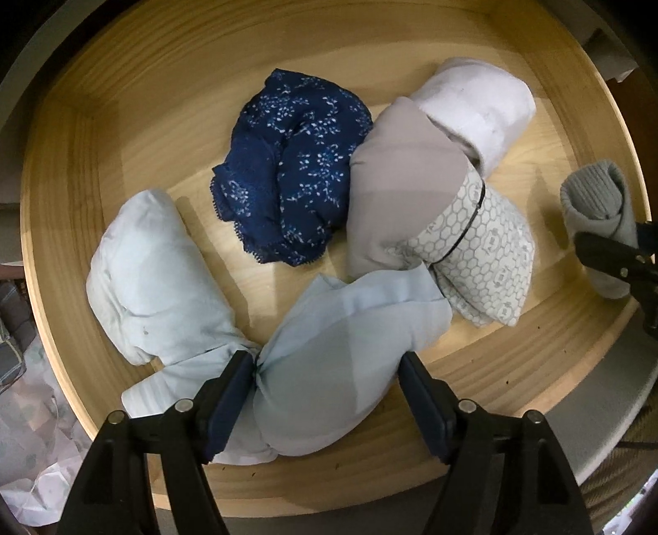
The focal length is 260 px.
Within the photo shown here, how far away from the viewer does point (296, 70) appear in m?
0.12

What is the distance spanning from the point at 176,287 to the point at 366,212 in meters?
0.10

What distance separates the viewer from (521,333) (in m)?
0.13

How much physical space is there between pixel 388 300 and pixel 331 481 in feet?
0.28

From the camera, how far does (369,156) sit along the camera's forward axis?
0.10 m

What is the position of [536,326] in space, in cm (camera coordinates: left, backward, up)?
(-14.4, -12.8, -3.8)

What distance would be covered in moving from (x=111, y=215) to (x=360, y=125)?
0.552 ft

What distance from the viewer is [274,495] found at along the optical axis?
7.6cm

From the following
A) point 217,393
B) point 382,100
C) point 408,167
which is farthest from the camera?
point 382,100

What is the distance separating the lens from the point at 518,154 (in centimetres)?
12.6

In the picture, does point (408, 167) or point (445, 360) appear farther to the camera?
point (445, 360)

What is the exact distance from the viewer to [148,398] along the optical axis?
0.294ft

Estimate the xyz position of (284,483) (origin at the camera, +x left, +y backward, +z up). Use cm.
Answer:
(2.0, -8.3, -9.7)

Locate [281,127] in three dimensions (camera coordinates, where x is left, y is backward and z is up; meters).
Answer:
(0.024, -0.117, 0.073)

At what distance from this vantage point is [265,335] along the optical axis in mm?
144

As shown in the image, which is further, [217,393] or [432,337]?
[432,337]

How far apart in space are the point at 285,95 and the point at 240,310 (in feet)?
0.41

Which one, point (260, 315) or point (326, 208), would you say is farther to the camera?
point (260, 315)

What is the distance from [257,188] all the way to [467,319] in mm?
137

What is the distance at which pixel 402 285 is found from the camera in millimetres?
107

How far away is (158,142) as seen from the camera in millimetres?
123

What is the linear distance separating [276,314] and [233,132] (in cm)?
10.8

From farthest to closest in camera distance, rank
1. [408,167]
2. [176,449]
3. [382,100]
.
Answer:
[382,100] > [408,167] > [176,449]
